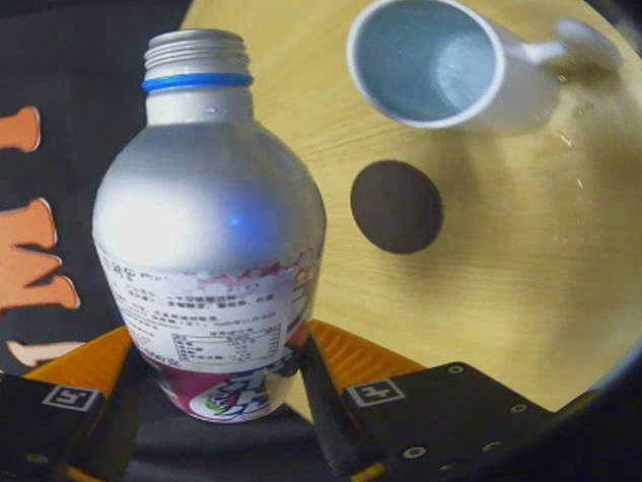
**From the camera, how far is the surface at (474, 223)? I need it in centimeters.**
Maybe 18.5 centimeters.

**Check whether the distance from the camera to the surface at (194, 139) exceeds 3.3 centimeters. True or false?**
true

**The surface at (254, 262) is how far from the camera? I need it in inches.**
Maybe 2.9 inches.

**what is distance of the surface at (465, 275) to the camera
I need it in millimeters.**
Looks like 201 millimeters.

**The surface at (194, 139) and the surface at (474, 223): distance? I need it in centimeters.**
It's about 16.9 centimeters.

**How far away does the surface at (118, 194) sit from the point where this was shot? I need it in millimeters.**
The depth is 68 millimeters.

